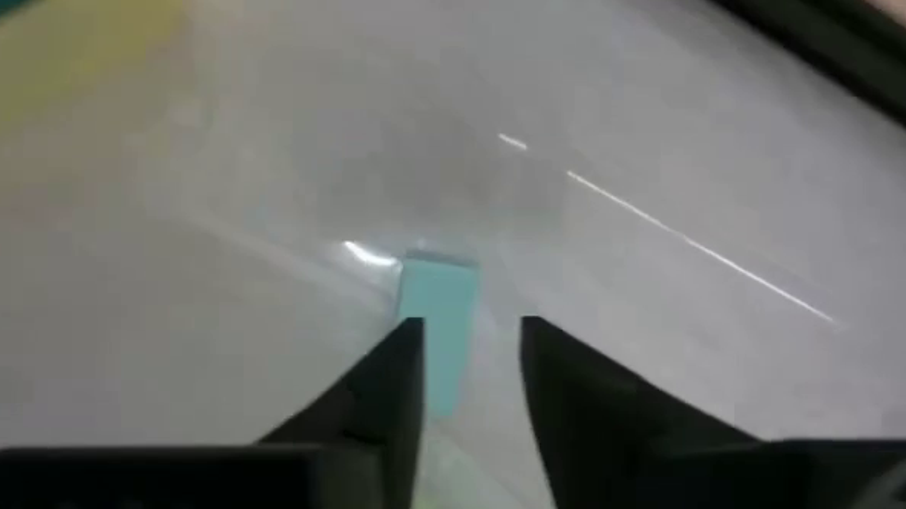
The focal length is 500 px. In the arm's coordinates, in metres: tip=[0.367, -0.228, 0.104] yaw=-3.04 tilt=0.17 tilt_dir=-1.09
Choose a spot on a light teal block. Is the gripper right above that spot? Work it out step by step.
Light teal block: pixel (437, 284)
Going straight down, the gripper lands at: (478, 251)
Gap right in the picture: about -0.017 m
Gap up in the picture: about -0.011 m
Picture right, in the arm's axes = (cos(yaw), sin(yaw)) = (cos(-3.04), sin(-3.04)) = (-0.995, -0.101)
Picture up, in the arm's axes = (-sin(yaw), cos(yaw)) = (0.101, -0.995)
Move = gap right * picture right + gap up * picture up = -0.017 * (-0.995, -0.101) + (-0.011) * (0.101, -0.995) = (0.016, 0.013) m
Target = tip + move = (0.367, -0.228) + (0.016, 0.013) = (0.383, -0.215) m
Length of the move = sqrt(0.016^2 + 0.013^2) = 0.021 m
Lined up (within 0.02 m)? 0.021 >= 0.02, so no
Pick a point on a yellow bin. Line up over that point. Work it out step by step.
Yellow bin: pixel (36, 54)
Going straight down, the gripper lands at: (478, 251)
Gap right in the picture: about -0.177 m
Gap up in the picture: about 0.080 m
Picture right, in the arm's axes = (cos(yaw), sin(yaw)) = (cos(-3.04), sin(-3.04)) = (-0.995, -0.101)
Picture up, in the arm's axes = (-sin(yaw), cos(yaw)) = (0.101, -0.995)
Move = gap right * picture right + gap up * picture up = -0.177 * (-0.995, -0.101) + 0.080 * (0.101, -0.995) = (0.184, -0.062) m
Target = tip + move = (0.367, -0.228) + (0.184, -0.062) = (0.551, -0.290) m
Length of the move = sqrt(0.184^2 + (-0.062)^2) = 0.194 m
Lined up before the move (within 0.02 m)? 0.194 >= 0.02, so no
